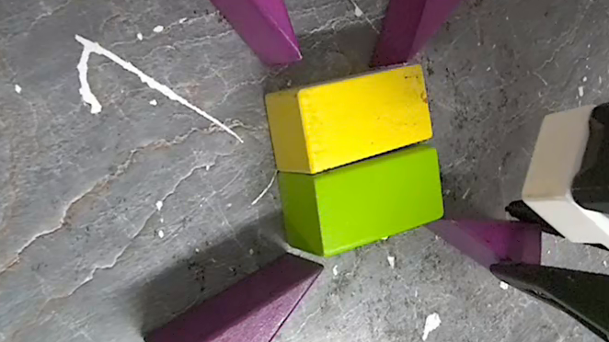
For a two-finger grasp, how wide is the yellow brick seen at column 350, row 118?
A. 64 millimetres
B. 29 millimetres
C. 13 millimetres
B.
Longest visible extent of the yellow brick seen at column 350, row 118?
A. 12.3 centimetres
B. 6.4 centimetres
B.
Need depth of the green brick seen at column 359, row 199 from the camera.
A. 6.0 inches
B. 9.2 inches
B.
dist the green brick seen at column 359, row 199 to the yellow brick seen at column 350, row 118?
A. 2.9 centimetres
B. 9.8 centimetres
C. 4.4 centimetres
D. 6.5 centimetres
A.
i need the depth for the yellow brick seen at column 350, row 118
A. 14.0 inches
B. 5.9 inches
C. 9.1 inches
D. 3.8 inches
C.
